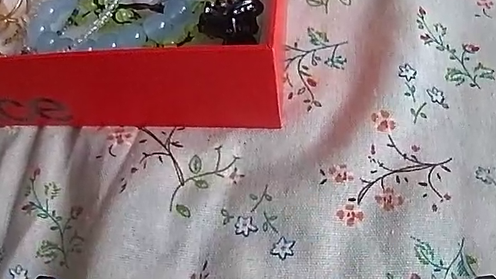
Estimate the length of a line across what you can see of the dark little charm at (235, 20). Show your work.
Physical size ≈ 2.3 cm
Endpoints: (199, 18), (257, 22)
Apparent size = √((257 − 199)² + (22 − 18)²) = 58 px
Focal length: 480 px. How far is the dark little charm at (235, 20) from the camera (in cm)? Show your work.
Depth = focal length × physical size / apparent size = 480 × 2.3 / 58 = 19.0 cm
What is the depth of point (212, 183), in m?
0.20
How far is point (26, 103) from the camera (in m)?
0.20
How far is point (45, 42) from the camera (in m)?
0.19
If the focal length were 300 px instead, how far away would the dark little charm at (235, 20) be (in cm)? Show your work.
Depth = focal length × physical size / apparent size = 300 × 2.3 / 58 = 11.9 cm
